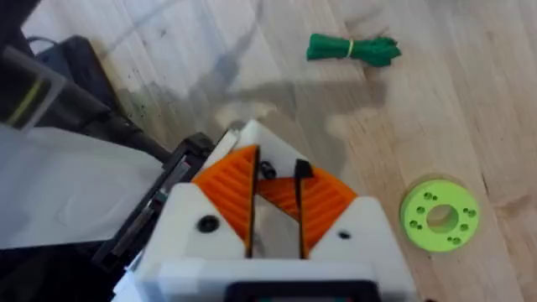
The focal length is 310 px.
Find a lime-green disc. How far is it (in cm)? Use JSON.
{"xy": [439, 230], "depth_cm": 37.6}
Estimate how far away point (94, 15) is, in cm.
36.5
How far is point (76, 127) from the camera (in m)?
0.204
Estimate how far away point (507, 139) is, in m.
0.367
